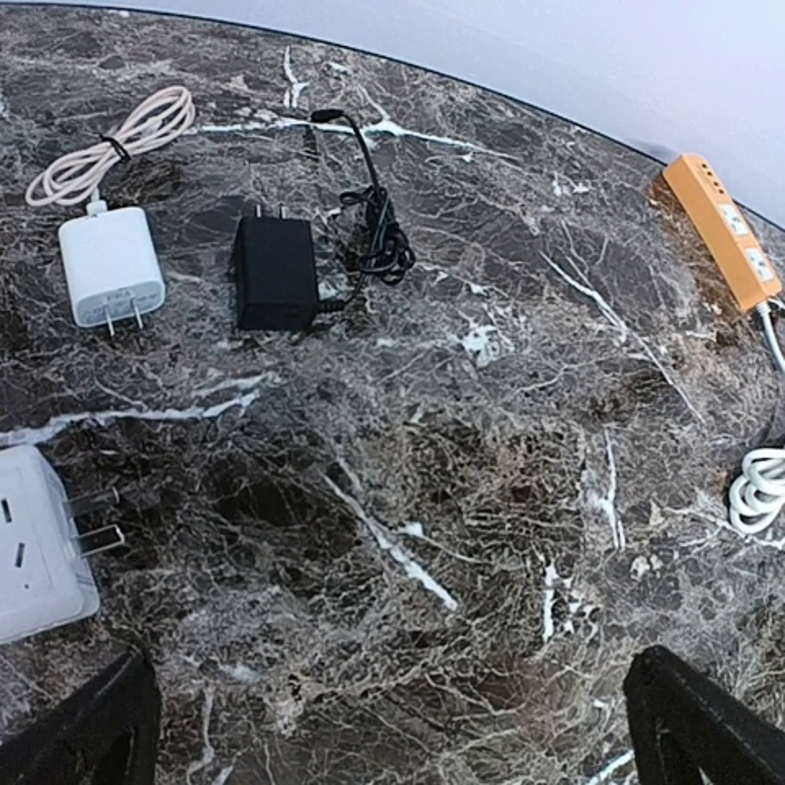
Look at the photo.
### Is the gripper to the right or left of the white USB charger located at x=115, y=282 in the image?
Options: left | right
right

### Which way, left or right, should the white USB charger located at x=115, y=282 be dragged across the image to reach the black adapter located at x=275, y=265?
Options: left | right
right

